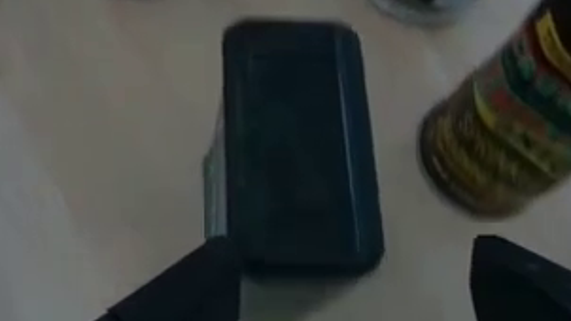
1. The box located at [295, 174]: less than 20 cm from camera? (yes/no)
Yes
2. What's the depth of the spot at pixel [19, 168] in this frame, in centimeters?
34.2 cm
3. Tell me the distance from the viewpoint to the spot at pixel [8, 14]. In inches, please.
14.8 in
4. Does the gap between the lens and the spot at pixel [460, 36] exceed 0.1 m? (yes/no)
Yes
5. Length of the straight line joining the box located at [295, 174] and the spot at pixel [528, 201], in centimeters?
10.9 cm
